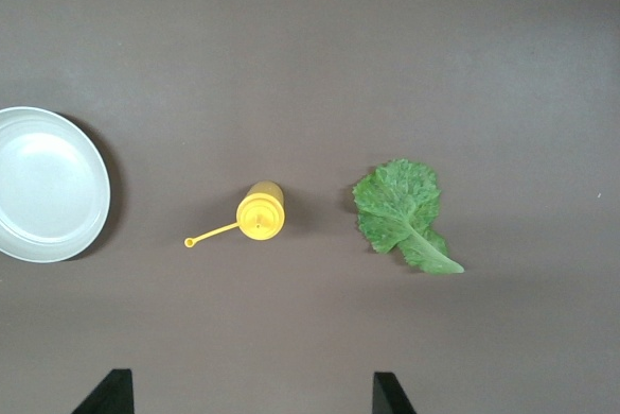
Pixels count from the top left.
Q1. How far away does the yellow squeeze bottle sit from the point where this was shot? No need to be exact. Tell me briefly.
A1. Roughly 40cm.

Q2. how much distance between gripper fingers and the leaf @ x=394, y=197
No need to be exact. Tell me briefly.
A2. About 41cm straight-line.

Q3. I want to point straight at the yellow squeeze bottle. In my camera view, up or down? Tell me briefly.
A3. Up, in its own frame.

